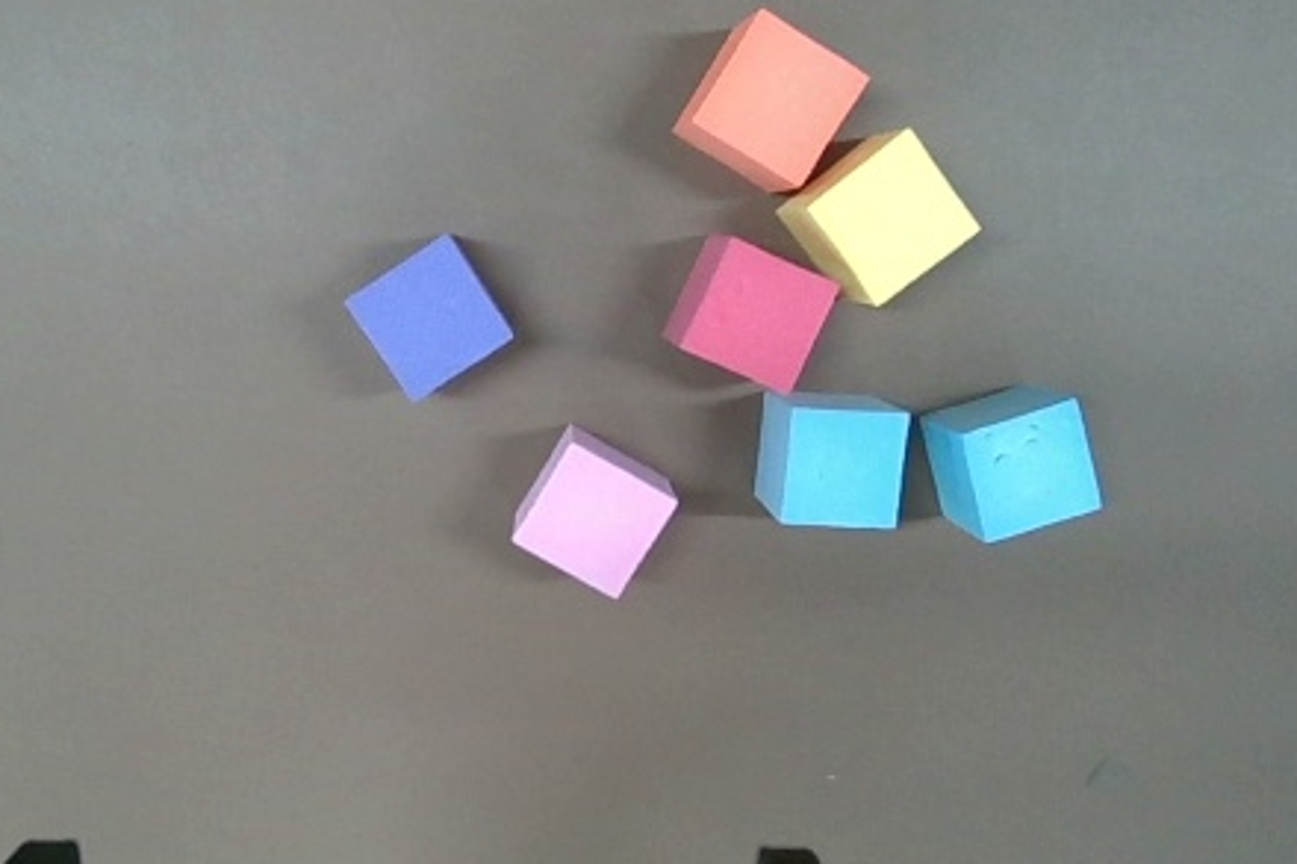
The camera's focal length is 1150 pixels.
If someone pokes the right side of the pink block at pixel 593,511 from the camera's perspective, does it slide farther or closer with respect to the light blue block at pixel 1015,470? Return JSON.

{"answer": "farther"}

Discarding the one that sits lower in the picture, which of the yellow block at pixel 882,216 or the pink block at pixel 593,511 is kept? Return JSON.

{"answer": "the yellow block"}

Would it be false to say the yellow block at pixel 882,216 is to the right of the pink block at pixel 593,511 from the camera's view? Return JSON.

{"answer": "no"}

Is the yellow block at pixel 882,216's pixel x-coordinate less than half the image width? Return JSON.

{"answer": "no"}

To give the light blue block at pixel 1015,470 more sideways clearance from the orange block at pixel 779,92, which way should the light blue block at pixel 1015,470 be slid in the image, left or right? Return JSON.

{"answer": "right"}

